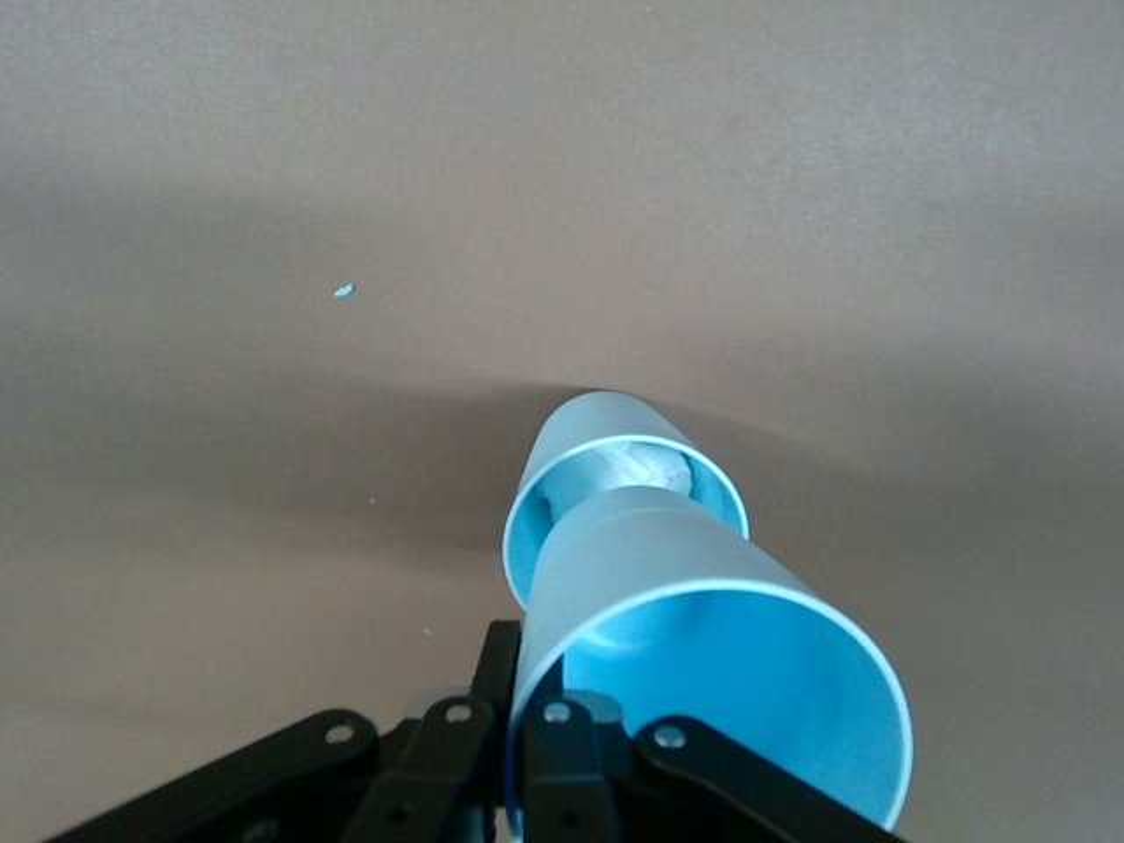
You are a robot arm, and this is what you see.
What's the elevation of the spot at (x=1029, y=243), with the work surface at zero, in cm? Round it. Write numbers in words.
Zero centimetres.
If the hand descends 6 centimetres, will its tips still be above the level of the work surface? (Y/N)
Y.
